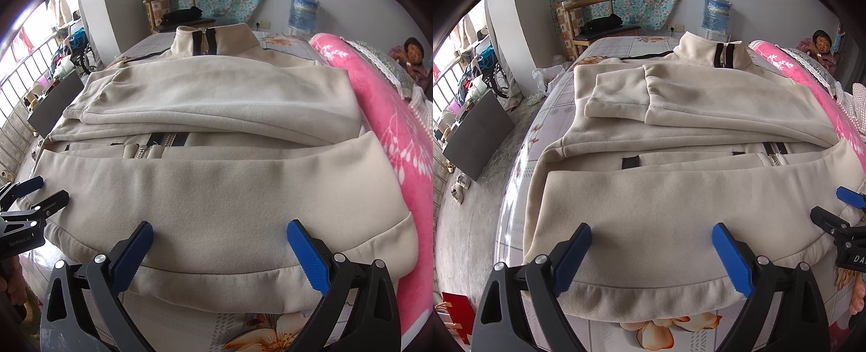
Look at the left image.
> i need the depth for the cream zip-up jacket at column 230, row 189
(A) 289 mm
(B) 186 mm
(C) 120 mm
C
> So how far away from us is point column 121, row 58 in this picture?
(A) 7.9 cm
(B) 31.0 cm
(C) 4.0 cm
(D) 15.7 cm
B
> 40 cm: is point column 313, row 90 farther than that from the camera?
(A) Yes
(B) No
B
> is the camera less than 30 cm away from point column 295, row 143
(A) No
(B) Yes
B
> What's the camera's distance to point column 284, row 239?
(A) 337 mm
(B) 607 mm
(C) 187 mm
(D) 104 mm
D
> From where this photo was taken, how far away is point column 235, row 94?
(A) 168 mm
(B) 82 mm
A
